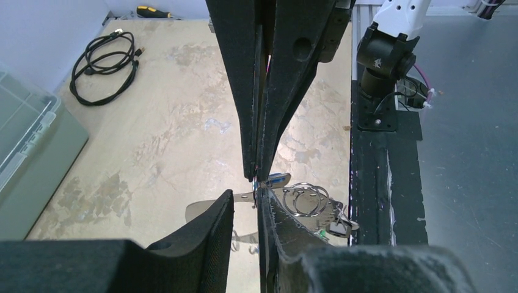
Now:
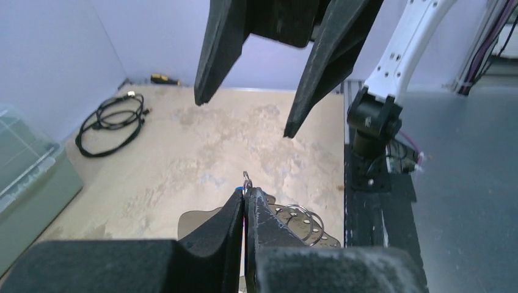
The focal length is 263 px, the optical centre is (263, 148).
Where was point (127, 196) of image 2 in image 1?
[134, 144]
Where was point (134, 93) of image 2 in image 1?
[121, 31]
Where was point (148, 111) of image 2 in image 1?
[141, 51]
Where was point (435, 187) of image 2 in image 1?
[442, 124]
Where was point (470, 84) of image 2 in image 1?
[496, 4]
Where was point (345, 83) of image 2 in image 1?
[353, 10]
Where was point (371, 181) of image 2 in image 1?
[378, 121]
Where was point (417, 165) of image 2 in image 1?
[426, 101]
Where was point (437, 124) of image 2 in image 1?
[452, 54]
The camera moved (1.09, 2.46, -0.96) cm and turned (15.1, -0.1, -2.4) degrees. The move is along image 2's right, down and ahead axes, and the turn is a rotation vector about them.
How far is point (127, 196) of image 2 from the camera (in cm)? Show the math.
In image 1: (134, 144)
Lens distortion: small
With the camera's turn undone = (134, 144) rotated by (-15.1, 0.1, 2.4) degrees = (130, 209)
Parallax in y = 209 - 196 = 13 px
Pixels from centre = 209 - 148 = 61 px
Depth = (focal length × move down - pixels from centre × move ahead) / parallax = (263 × 2.46 - 61 × (-0.96)) / 13 = (646.98 - (-58.56)) / 13 = 705.54 / 13 = 54.3 cm
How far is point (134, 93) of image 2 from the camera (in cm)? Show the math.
In image 1: (121, 31)
Lens distortion: small
With the camera's turn undone = (121, 31) rotated by (-15.1, 0.1, 2.4) degrees = (136, 102)
Parallax in y = 102 - 93 = 9 px, too small to triangulate
Estimated depth ≈ 81.0 cm
